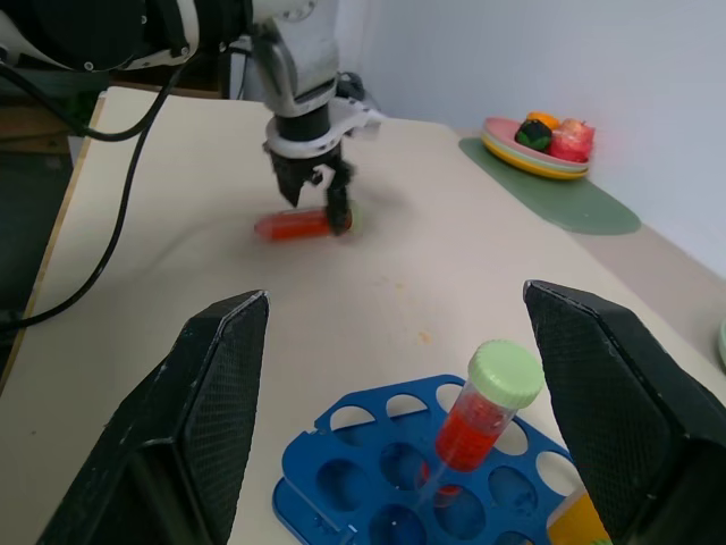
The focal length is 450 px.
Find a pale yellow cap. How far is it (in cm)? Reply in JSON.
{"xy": [507, 375], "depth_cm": 20.2}
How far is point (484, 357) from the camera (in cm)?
20.9
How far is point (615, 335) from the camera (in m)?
0.070
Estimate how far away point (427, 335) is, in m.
0.386
